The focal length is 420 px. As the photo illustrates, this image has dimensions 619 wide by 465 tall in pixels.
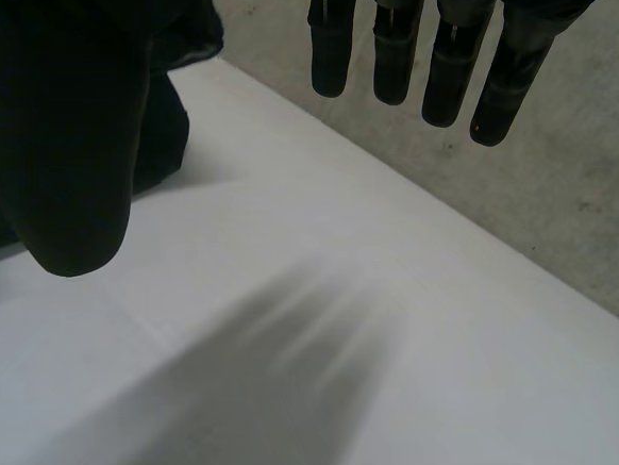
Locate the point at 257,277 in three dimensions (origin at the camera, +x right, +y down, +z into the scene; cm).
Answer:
(-4.7, 4.1, 38.5)

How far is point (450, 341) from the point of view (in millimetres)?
418

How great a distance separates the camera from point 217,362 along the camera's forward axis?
0.308m

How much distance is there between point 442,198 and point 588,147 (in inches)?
8.12

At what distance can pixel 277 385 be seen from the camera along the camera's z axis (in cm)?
31.2

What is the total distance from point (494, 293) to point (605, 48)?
1.124 feet

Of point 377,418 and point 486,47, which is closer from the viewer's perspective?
point 377,418

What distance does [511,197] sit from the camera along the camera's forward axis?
615 mm

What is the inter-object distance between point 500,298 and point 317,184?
0.888ft

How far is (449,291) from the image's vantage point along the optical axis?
481mm

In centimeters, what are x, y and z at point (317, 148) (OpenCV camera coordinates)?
(1.2, -12.7, 63.2)

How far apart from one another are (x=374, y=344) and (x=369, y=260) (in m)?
0.114

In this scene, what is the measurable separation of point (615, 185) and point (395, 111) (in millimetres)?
325

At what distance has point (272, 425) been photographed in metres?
0.290

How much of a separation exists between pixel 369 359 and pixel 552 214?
0.403 meters

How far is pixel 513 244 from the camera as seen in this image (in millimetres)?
630

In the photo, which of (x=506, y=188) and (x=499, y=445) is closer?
(x=499, y=445)

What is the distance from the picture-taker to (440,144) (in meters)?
0.643

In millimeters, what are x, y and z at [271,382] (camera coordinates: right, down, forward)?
(-28, 112, 313)

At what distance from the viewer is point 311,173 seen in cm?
56.4

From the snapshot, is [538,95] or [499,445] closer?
[499,445]
